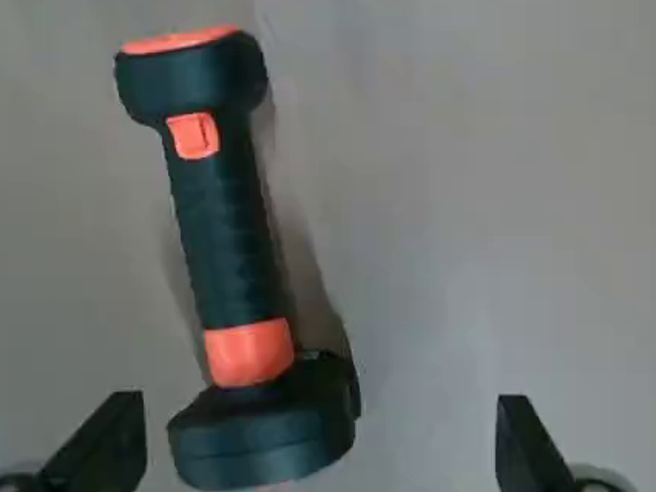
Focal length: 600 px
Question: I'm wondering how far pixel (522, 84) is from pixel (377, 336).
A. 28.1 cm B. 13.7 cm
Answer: B.

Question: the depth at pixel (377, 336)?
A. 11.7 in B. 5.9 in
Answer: A.

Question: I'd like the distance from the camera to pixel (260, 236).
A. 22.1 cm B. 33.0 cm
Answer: A.

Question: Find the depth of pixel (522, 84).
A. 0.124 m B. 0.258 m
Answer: B.

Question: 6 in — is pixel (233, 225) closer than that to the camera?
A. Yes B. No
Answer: B.

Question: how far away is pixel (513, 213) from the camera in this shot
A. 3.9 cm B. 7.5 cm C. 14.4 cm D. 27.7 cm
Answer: D.

